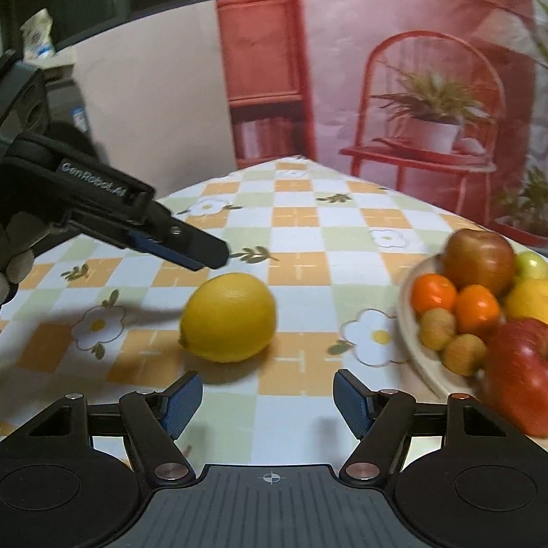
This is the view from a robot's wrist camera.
### Is the lemon at (230, 316)'s width under 3 cm?
A) No
B) Yes
A

### How far is the lemon at (230, 316) from me, looking through this camera?
A) 10.6 cm
B) 18.6 cm
B

### How far is the lemon at (230, 316) from the dark red apple at (530, 383)?
A) 25.1 cm
B) 16.9 cm
C) 11.4 cm
D) 37.2 cm
B

